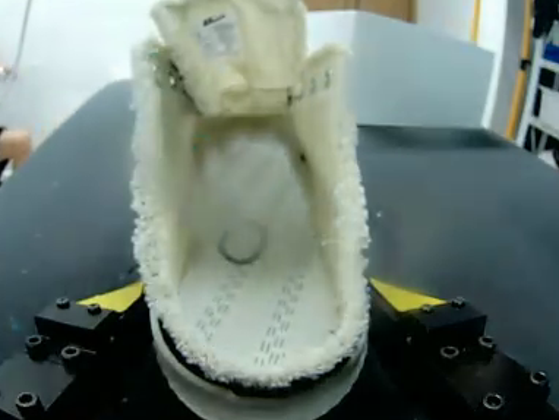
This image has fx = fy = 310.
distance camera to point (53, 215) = 16.5 centimeters.
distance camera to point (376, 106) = 37.0 centimeters.
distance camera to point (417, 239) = 18.1 centimeters.
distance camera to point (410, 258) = 16.5 centimeters.
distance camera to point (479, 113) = 43.2 centimeters.
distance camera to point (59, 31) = 106.9 centimeters.
